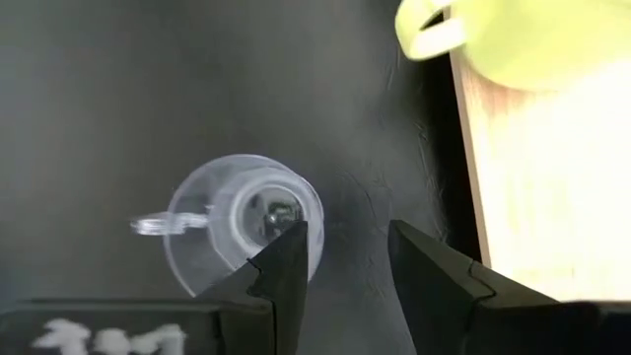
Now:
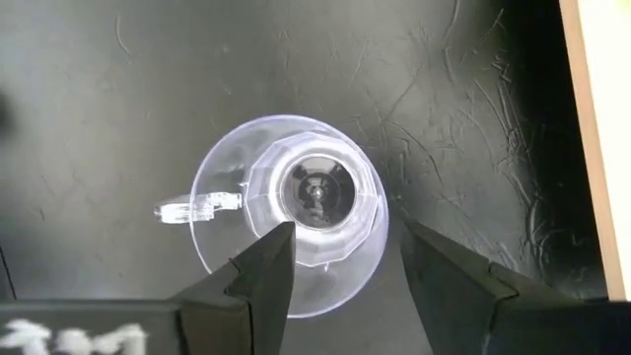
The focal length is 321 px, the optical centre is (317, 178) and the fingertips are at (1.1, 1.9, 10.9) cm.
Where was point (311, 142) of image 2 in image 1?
[269, 175]
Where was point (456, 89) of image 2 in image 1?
[388, 141]
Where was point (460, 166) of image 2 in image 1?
[390, 202]
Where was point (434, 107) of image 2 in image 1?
[370, 154]
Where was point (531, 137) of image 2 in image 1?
[443, 183]
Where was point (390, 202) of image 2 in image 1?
[330, 228]
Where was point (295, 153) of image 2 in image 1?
[255, 183]
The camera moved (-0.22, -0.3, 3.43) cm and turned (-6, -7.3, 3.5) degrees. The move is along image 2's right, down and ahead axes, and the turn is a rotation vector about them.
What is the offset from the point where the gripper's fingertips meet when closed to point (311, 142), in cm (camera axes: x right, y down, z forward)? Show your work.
In image 1: (269, 175)
Lens distortion: small
With the camera's turn undone = (269, 175) rotated by (6, 7.3, -3.5) degrees = (309, 143)
Shift in x = 309 - 311 = -2 px, too small to triangulate
Depth by eye ≈ 13.1 cm
Right of the camera = (x - centre x) * depth / focal length = (311 - 317) * 13.1 / 321 = -0.2 cm
Down from the camera = (y - centre y) * depth / focal length = (142 - 178) * 13.1 / 321 = -1.5 cm
From the fingertips = (right, down, depth) - fingertips = (-0.2, -1.5, 13.1) - (1.1, 1.9, 10.9) = (-1.3, -3.4, 2.2) cm
Would closing now pinch that exact spot? no
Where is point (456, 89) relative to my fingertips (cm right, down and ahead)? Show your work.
In image 1: (388, 141)
Lens distortion: small, but there's too little parallax to triangulate reliably
Depth by eye ≈ 16.7 cm
Right of the camera = (x - centre x) * depth / focal length = (456 - 317) * 16.7 / 321 = 7.2 cm
Down from the camera = (y - centre y) * depth / focal length = (89 - 178) * 16.7 / 321 = -4.6 cm
From the fingertips = (right, down, depth) - fingertips = (7.2, -4.6, 16.7) - (1.1, 1.9, 10.9) = (6.1, -6.5, 5.8) cm
Would closing now pinch that exact spot? no
